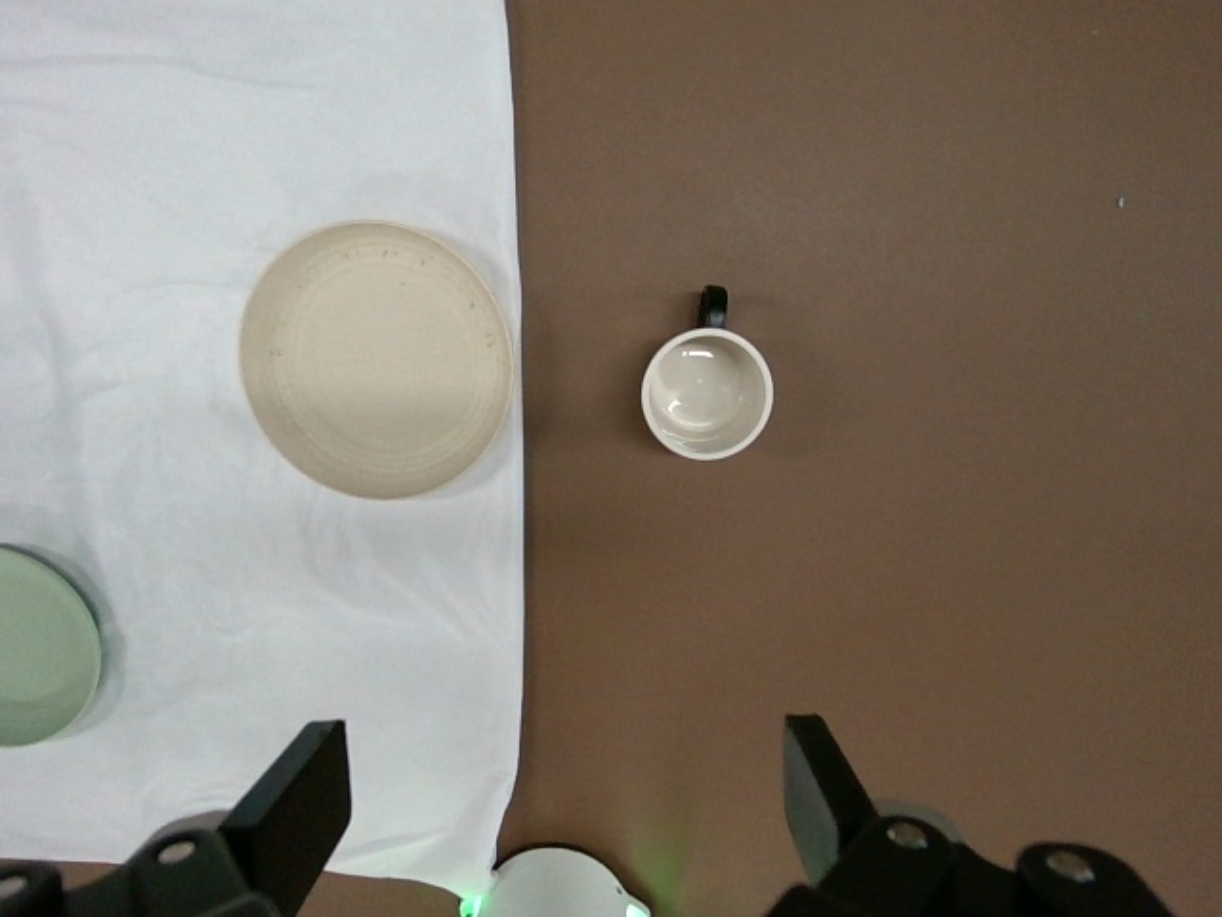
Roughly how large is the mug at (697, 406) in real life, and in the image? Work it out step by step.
True span ~ 10.7 cm
Opposite edges: (667, 447), (747, 340)
Span in the image = sqrt((747 - 667)**2 + (447 - 340)**2) = 134 px
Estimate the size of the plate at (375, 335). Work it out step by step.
True span ~ 22.6 cm
Opposite edges: (377, 222), (377, 497)
Span in the image = 497 - 222 = 275 px
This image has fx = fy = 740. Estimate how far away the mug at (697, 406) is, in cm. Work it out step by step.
Distance from the camera = focal length * true span / span in the image = 740 * 10.7 / 134 = 59.1 cm
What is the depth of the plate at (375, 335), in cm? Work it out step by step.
Distance from the camera = focal length * true span / span in the image = 740 * 22.6 / 275 = 60.8 cm
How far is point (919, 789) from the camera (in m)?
0.690
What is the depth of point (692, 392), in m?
0.615
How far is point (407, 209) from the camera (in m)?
0.591
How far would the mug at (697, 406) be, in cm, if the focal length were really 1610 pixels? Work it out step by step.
Distance from the camera = focal length * true span / span in the image = 1610 * 10.7 / 134 = 128.6 cm
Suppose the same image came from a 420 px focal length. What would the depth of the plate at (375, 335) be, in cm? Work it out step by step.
Distance from the camera = focal length * true span / span in the image = 420 * 22.6 / 275 = 34.5 cm
